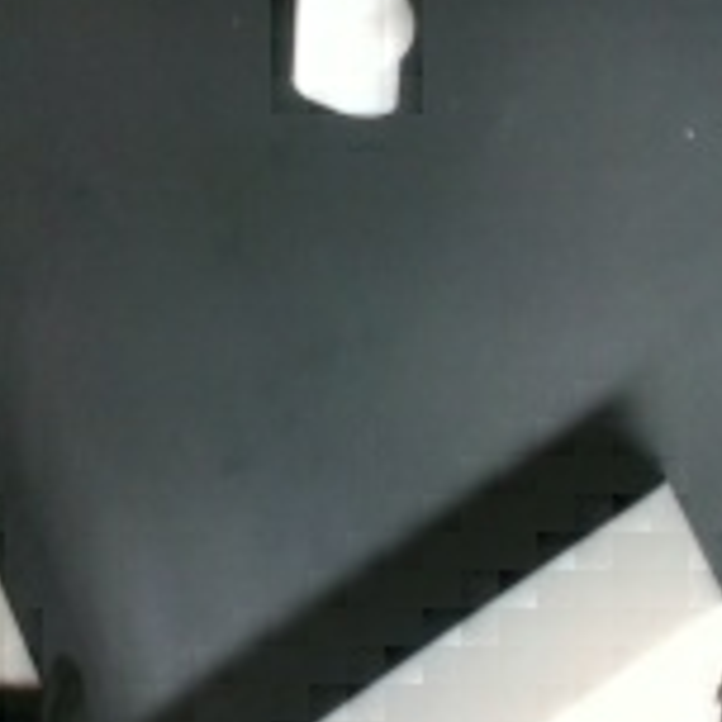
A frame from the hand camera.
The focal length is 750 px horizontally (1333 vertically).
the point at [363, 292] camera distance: 0.15 m
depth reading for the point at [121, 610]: 0.16 m
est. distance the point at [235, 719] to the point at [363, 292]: 0.06 m
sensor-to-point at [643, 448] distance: 0.15 m
